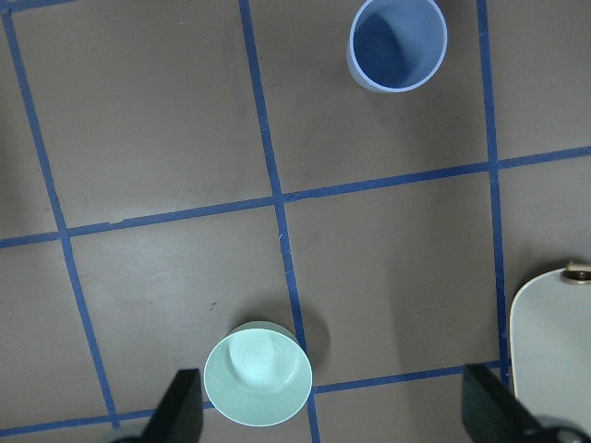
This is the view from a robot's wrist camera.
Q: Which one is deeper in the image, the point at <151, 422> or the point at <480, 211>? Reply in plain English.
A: Of the point at <480, 211> and the point at <151, 422>, the one farther from the camera is the point at <480, 211>.
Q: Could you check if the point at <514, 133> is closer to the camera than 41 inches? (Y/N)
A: Y
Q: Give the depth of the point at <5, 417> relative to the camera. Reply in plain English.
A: From the viewpoint of this photo, the point at <5, 417> is 21.0 inches away.
